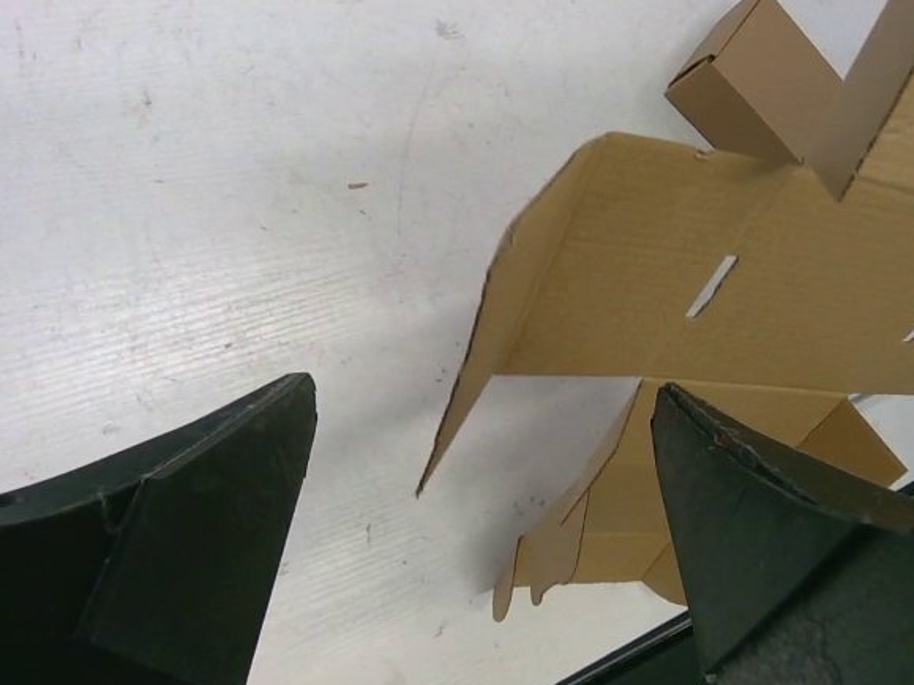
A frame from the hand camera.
Does the sheet at (742, 269) appear on the right-hand side relative to the gripper?
[1] Yes
[2] No
Answer: 1
For this image, determine the depth of the sheet at (742, 269).
[1] 32.7 centimeters
[2] 20.4 centimeters
[3] 84.3 centimeters
[4] 52.5 centimeters
Answer: 2
